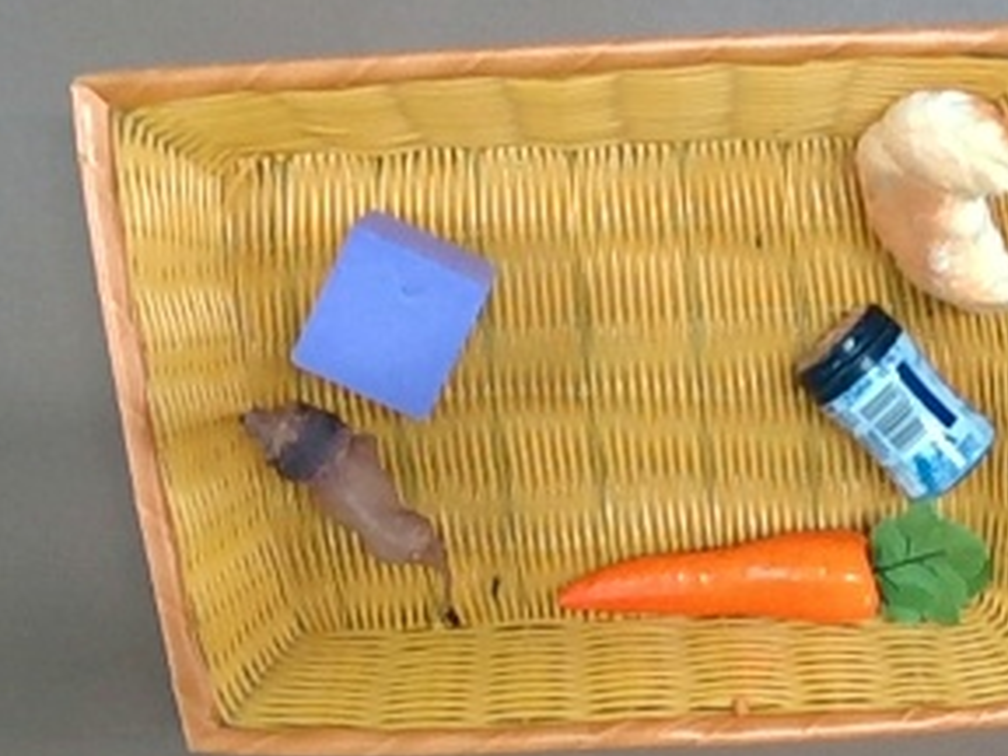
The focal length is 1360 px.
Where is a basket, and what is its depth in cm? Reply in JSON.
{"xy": [652, 190], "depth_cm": 57.9}
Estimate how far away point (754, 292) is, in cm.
58.9
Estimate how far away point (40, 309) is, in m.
0.598
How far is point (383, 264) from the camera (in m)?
0.535
